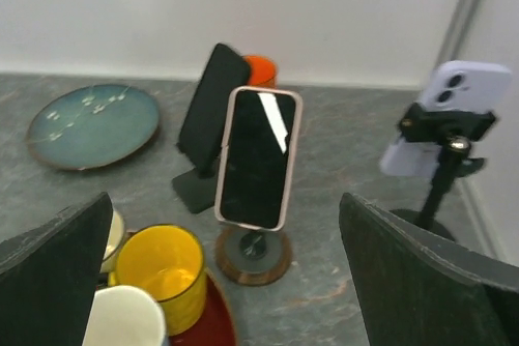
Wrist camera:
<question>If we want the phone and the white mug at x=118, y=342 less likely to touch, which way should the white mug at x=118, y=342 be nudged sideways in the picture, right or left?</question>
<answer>left</answer>
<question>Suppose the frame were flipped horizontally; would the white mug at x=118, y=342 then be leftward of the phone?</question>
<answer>no</answer>
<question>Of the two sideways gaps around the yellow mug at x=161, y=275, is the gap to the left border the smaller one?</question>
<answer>yes</answer>
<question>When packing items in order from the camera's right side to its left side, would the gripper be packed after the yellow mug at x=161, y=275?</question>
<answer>no</answer>
